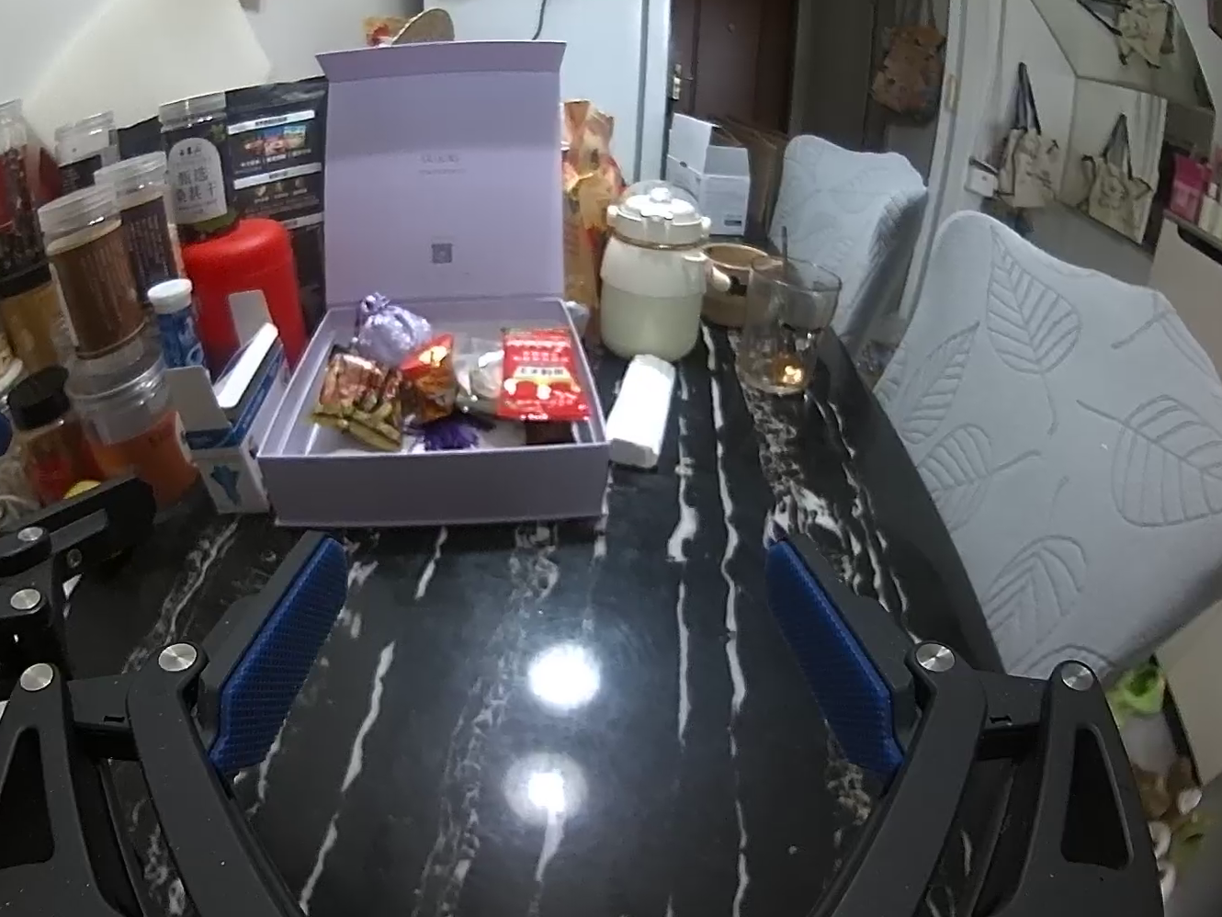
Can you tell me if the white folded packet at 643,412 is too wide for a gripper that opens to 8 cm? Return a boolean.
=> false
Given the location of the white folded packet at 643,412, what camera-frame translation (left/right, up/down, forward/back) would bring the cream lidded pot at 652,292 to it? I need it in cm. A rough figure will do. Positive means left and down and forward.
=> [2, 10, -5]
